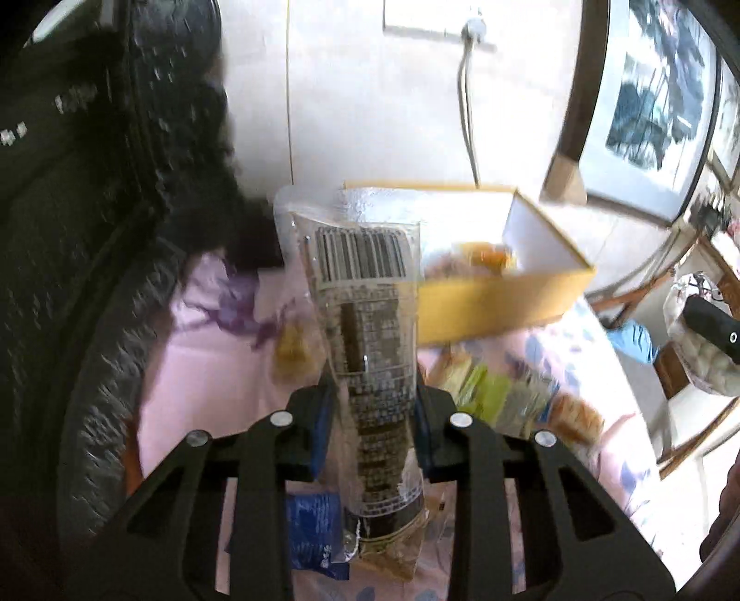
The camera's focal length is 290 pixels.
quick q: the point at x=603, y=197 under 900 millimetres from the cam? Return JSON.
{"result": true}
Can the camera see the blue packet right now? Return JSON.
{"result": true}
camera to the point at x=612, y=291 distance pls
Answer in millimeters. Return JSON.
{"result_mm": 706}
Find the desk. Give the pixel, then the depth in millimeters. Return JSON.
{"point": [199, 370], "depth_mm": 296}
